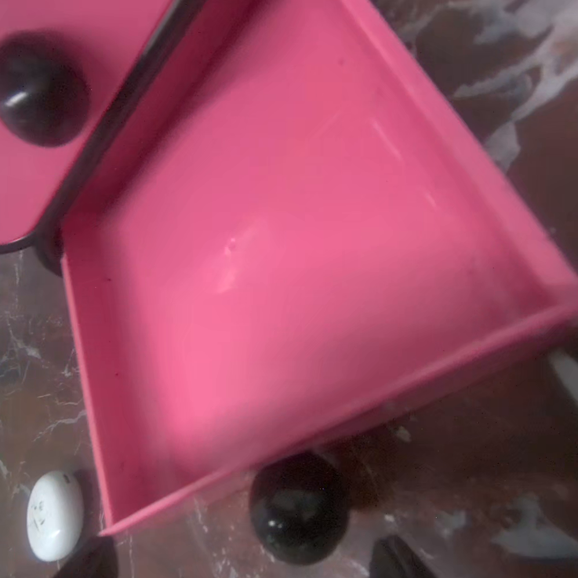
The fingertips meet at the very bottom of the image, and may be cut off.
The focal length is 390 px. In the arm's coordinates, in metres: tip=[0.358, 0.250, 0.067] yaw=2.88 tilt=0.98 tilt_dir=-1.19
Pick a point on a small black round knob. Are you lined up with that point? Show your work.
Small black round knob: at (297, 493)
Spot straight below the gripper: (292, 540)
Gap right in the image ≈ 0.003 m
Gap up in the image ≈ 0.012 m
Image right, in the arm's axes = (cos(yaw), sin(yaw)) = (cos(2.88), sin(2.88)) = (-0.966, 0.259)
Image up, in the arm's axes = (-sin(yaw), cos(yaw)) = (-0.259, -0.966)
Move = gap right × image right + gap up × image up = 0.003 × (-0.966, 0.259) + 0.012 × (-0.259, -0.966) = (-0.006, -0.011) m
New position = tip + move = (0.358, 0.250) + (-0.006, -0.011) = (0.352, 0.239) m
Distance to move = √((-0.006)² + (-0.011)²) = 0.013 m
Lined up (within 0.02 m)? 0.013 < 0.02, so yes
